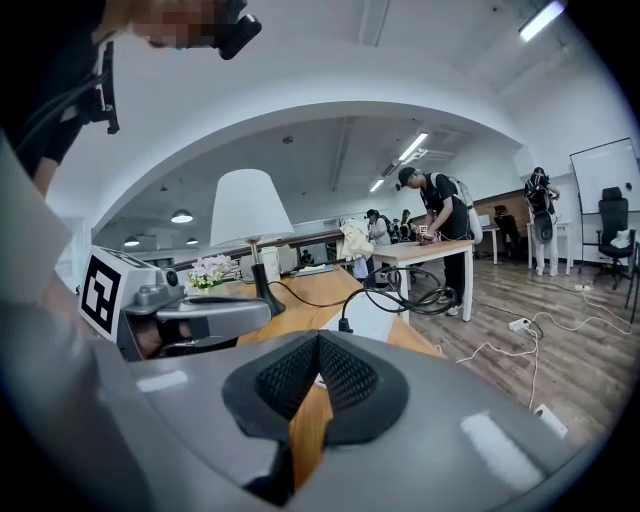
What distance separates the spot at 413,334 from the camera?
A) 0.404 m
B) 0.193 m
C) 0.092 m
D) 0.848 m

B

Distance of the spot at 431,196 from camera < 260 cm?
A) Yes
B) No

A

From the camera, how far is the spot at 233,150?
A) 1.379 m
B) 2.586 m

B

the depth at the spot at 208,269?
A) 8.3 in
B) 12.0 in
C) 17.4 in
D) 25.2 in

C

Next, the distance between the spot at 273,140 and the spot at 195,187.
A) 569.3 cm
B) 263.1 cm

B

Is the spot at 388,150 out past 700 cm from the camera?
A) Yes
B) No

B

